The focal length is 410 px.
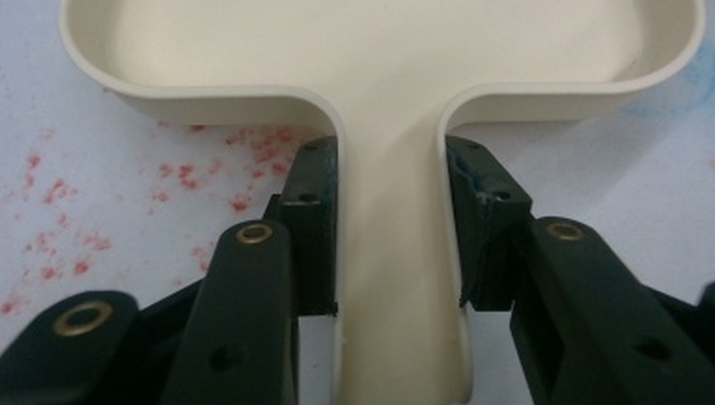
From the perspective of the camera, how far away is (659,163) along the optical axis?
0.411ft

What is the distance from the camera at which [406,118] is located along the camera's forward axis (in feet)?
0.391

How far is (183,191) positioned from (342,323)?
73mm

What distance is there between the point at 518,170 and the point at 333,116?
64mm

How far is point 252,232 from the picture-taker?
0.243 ft

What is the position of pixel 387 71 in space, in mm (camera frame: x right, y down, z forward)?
(9, -41, 126)

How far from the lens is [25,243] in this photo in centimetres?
13.2

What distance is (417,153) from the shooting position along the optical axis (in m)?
0.114

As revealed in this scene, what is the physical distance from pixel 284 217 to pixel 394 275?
39mm

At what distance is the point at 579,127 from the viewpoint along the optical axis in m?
0.129

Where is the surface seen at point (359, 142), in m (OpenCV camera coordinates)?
(0.001, -0.017, 0.116)

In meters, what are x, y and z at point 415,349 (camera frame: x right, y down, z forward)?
(0.014, 0.036, 0.100)

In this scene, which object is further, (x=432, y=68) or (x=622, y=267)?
(x=432, y=68)

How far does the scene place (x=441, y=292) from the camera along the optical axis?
0.327 feet

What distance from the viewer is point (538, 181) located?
126 mm

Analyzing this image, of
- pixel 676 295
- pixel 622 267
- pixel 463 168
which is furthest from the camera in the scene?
pixel 676 295

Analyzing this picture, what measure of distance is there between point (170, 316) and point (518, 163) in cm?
10.6

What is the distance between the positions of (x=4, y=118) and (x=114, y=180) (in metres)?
0.047

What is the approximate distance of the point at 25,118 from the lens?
141 mm

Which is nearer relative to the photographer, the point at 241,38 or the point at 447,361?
the point at 447,361

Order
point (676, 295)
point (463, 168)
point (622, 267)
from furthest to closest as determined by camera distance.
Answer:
1. point (676, 295)
2. point (463, 168)
3. point (622, 267)

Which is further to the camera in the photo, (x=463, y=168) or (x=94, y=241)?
(x=94, y=241)

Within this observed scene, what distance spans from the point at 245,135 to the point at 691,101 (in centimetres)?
14.7
